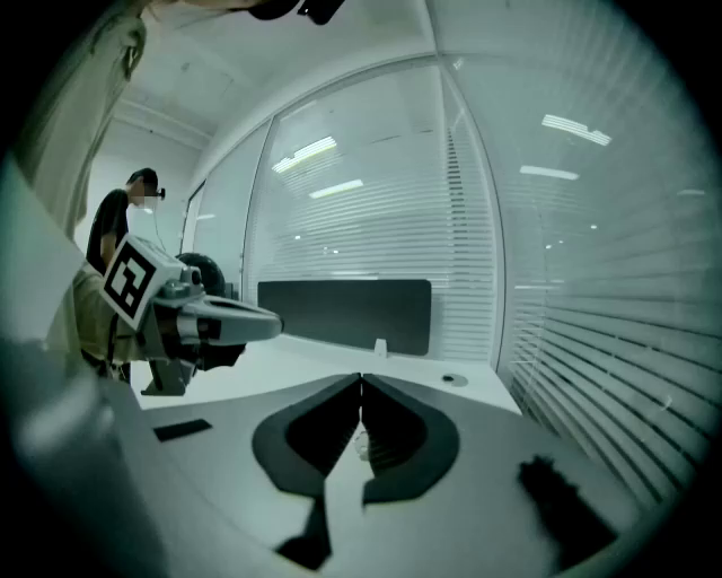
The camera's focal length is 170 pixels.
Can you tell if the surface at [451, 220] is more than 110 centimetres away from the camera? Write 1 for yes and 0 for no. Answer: 0
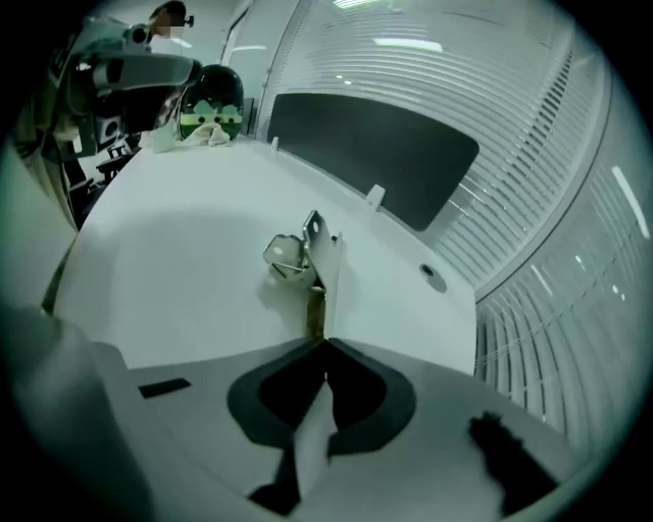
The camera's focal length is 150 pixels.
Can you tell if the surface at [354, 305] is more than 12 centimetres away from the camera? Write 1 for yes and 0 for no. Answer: 1
